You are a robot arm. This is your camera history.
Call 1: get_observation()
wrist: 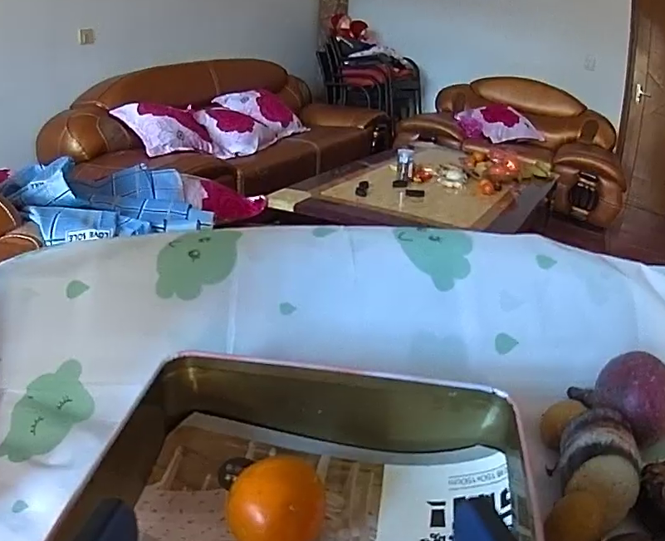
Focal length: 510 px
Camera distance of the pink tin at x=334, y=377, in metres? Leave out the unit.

0.208

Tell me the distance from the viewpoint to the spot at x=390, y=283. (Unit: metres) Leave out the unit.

0.275

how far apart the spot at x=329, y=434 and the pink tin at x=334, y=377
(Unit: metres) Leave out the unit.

0.035

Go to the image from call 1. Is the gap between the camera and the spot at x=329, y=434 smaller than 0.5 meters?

Yep.

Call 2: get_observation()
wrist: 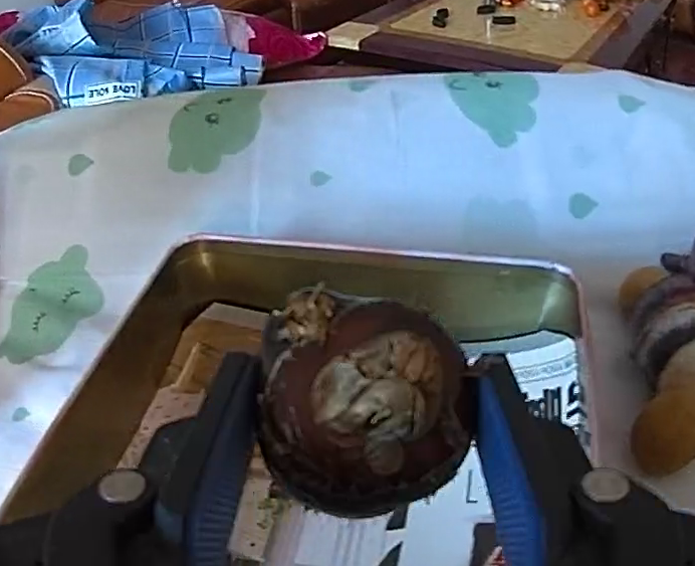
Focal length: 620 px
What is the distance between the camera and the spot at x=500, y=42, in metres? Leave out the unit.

1.428

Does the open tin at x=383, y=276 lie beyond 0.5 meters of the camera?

Nope.

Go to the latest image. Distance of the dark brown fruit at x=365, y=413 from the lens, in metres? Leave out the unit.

0.102

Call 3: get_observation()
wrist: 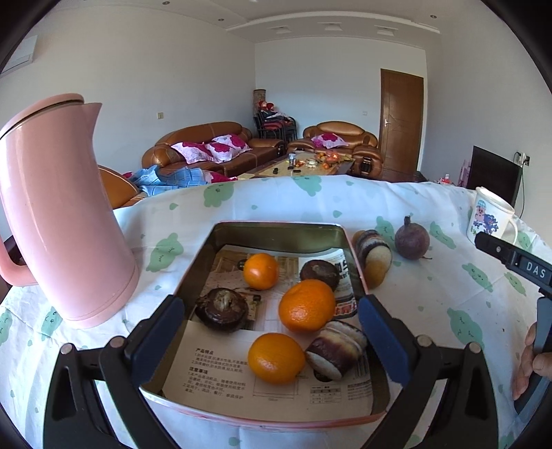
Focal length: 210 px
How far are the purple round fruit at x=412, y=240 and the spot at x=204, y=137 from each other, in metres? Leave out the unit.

2.935

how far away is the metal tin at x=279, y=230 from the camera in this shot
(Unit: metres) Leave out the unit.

0.243

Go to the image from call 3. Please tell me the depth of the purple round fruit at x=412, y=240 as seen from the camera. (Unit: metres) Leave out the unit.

0.223

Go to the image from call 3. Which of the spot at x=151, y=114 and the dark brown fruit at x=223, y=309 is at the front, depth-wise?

dark brown fruit at x=223, y=309

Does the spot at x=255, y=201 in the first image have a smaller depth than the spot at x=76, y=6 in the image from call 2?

Nope.

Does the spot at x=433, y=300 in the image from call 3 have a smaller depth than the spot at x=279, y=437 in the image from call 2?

Nope.

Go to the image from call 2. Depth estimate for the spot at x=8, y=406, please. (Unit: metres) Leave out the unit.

0.226

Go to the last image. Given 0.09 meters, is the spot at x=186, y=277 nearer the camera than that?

Nope.

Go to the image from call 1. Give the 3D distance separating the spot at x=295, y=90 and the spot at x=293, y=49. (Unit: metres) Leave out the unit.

0.598

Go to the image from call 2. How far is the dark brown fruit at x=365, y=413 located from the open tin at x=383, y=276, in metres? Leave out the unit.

0.127

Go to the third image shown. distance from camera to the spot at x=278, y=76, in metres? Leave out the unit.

3.497

